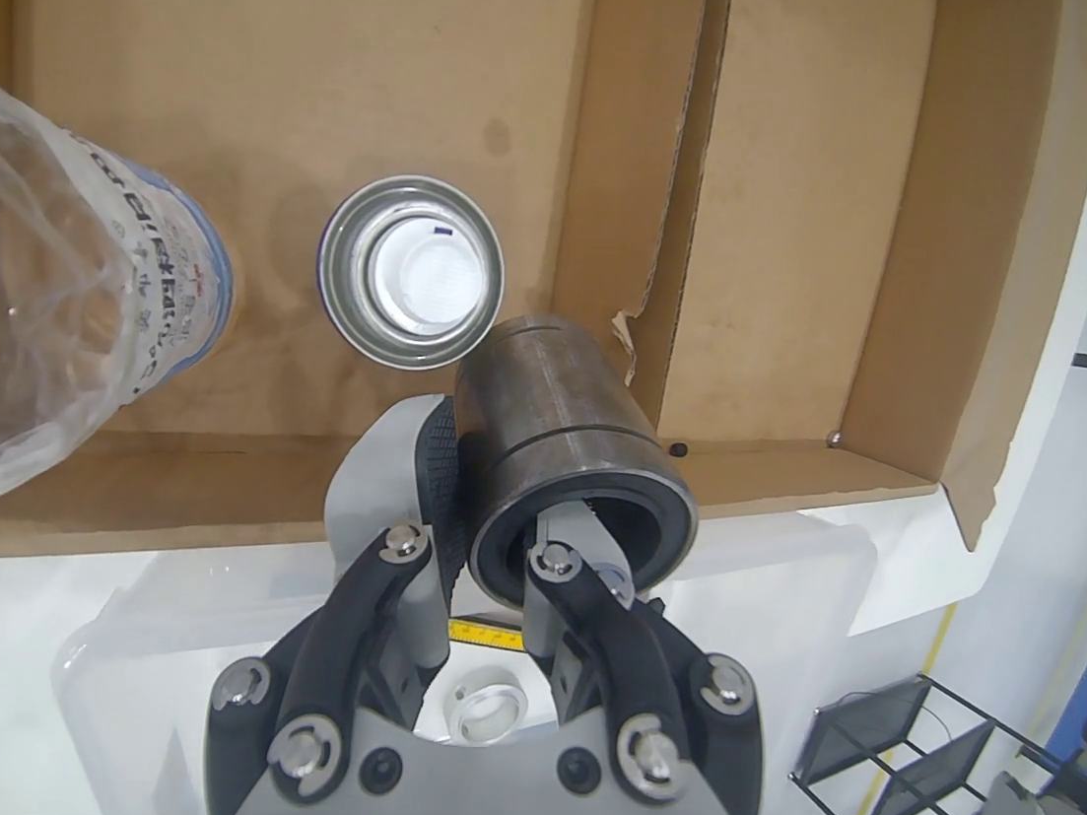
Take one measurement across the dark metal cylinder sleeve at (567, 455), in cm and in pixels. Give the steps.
Real size ≈ 4.9 cm
Edges: (459, 471), (658, 442)
Size in pixels = sqrt((658 - 459)^2 + (471 - 442)^2) = 201 px
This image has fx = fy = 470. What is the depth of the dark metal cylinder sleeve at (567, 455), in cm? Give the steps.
Depth = focal length * real size / size in pixels = 470 * 4.9 / 201 = 11.5 cm
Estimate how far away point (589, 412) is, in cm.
11.1
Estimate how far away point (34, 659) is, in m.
0.197
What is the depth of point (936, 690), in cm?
205.1
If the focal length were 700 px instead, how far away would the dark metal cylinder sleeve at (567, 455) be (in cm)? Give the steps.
Depth = focal length * real size / size in pixels = 700 * 4.9 / 201 = 17.1 cm
